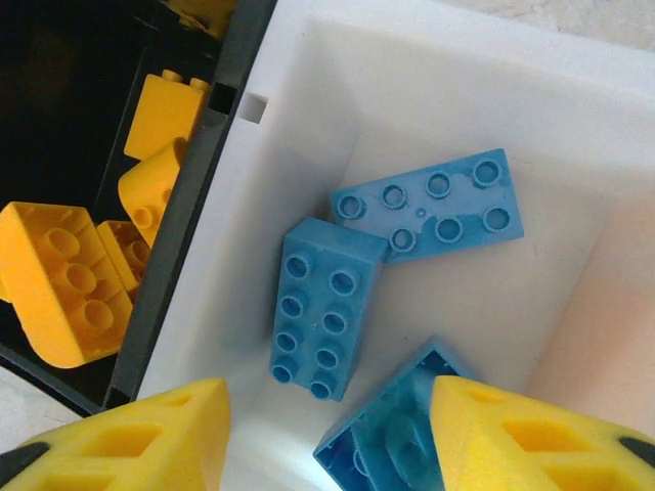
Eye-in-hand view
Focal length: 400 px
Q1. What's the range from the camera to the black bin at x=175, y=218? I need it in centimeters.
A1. I'd say 10.6 cm.

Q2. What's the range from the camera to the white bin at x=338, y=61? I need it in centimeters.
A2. I'd say 10.9 cm.

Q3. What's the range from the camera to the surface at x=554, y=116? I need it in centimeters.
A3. I'd say 9.8 cm.

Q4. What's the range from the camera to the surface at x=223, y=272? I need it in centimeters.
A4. I'd say 10.5 cm.

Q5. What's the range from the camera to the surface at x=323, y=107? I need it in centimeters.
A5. I'd say 11.9 cm.

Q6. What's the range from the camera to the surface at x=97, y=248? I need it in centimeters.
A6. I'd say 16.4 cm.

